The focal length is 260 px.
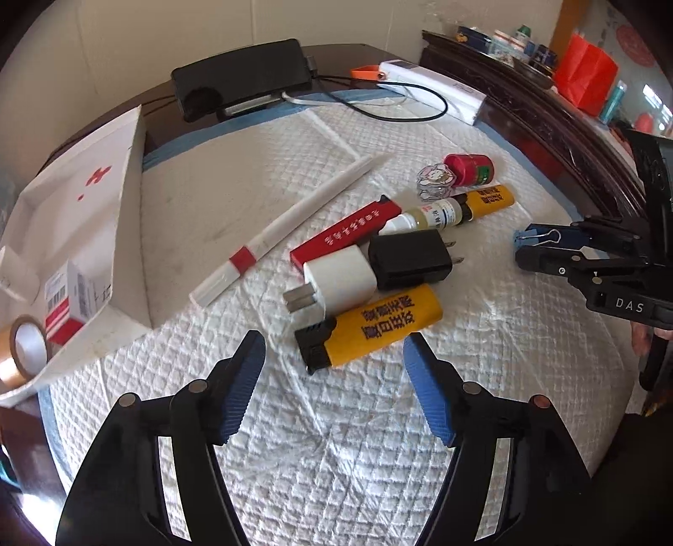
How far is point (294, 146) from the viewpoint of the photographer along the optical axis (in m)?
0.206

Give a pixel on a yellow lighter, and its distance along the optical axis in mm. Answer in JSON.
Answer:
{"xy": [370, 325], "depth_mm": 123}

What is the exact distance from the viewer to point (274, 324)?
133 mm

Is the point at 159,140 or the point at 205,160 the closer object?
the point at 205,160

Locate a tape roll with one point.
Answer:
(22, 353)

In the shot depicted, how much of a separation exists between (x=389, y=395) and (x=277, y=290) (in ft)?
0.270

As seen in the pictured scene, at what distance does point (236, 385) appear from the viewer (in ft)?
0.258

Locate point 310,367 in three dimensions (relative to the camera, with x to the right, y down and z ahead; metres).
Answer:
(-0.011, 0.044, 0.116)

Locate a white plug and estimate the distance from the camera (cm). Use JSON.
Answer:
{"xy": [336, 285], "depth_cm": 11.7}

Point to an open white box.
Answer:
(72, 235)

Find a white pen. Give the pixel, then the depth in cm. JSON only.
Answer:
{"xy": [286, 229], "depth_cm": 15.6}

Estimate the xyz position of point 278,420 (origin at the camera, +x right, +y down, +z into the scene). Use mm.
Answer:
(-27, 70, 109)

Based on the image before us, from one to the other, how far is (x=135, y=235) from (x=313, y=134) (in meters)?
0.177

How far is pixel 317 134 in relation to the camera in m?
0.217

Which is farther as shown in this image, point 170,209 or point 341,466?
point 170,209

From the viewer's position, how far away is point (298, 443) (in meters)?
0.104

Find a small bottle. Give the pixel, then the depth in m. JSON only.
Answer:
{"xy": [433, 212], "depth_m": 0.153}

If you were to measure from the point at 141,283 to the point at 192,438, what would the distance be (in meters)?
0.125

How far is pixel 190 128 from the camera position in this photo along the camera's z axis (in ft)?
0.746

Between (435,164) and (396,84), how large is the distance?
18.2 centimetres

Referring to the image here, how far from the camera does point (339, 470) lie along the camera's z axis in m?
0.098

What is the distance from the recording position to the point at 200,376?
0.382 feet

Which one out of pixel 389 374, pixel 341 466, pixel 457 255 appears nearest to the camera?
pixel 341 466
